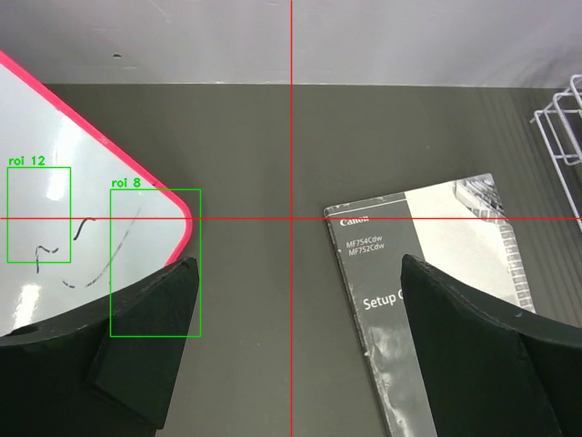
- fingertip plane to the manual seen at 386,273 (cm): 9.8
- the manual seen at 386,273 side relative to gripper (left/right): right
